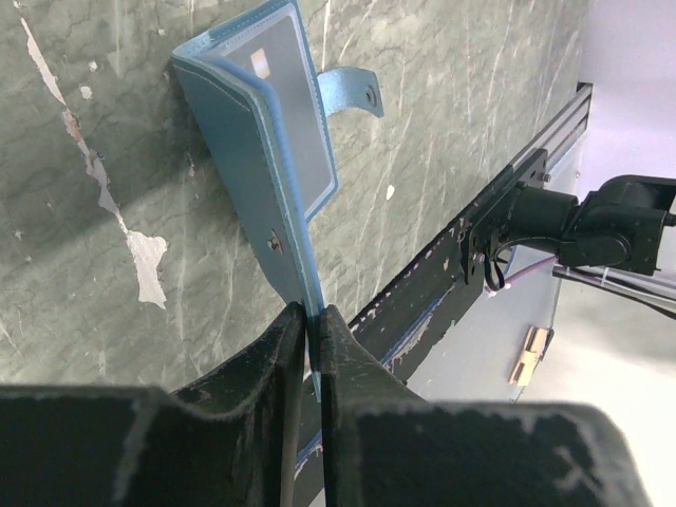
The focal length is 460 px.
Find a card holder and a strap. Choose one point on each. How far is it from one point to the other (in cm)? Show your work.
Card holder: at (249, 138), depth ≈ 12.6 cm
Strap: at (350, 89), depth ≈ 24.2 cm
Difference in the image plane ≈ 6.5 cm
Depth difference = 24.2 - 12.6 = 11.6 cm
Distance = √(difference in the image plane² + depth difference²) = √(6.5² + 11.6²) = 13.3 cm
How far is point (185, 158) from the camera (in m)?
0.19
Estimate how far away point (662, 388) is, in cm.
94.6
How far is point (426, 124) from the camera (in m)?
0.33
